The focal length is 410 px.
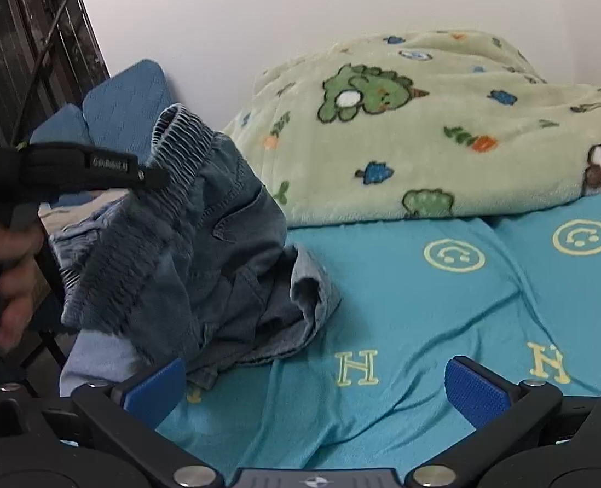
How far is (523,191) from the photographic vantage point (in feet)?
1.480

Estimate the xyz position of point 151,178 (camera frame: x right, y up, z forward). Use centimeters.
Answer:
(-8.4, 3.7, 21.7)

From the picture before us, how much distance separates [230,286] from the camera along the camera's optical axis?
1.166 ft

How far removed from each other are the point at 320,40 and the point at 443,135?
0.692 m

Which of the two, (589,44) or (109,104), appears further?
(109,104)

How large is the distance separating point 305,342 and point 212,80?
106.8cm

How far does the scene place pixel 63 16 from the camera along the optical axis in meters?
1.239

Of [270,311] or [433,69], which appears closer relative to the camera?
[270,311]

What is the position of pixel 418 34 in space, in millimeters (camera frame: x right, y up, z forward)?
(300, 549, 933)

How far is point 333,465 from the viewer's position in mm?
240

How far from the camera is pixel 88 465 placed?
0.053 m

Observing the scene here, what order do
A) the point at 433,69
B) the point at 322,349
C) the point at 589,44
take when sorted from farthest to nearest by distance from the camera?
the point at 589,44
the point at 433,69
the point at 322,349

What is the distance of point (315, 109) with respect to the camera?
0.688 meters

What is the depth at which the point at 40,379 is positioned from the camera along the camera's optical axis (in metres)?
1.329

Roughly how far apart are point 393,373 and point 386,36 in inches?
37.35

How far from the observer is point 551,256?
0.371m

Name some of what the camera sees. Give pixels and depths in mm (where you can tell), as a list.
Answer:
- pale green cartoon-print fleece blanket (438,138): 561 mm
- crumpled blue denim shorts (208,242)

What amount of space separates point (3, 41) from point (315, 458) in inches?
82.46
